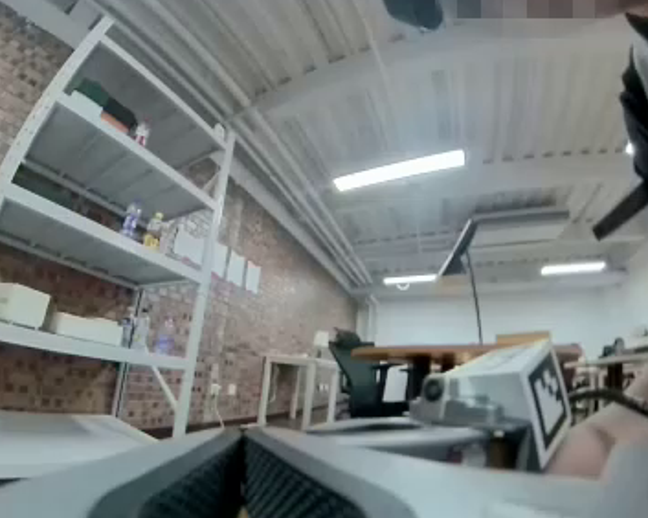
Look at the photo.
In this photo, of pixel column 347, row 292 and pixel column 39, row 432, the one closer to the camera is pixel column 39, row 432.
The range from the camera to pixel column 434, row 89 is 2.39 meters.
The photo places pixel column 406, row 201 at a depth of 3.49 meters.
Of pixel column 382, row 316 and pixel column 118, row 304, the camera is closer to pixel column 118, row 304.
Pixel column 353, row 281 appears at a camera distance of 5.38 meters.
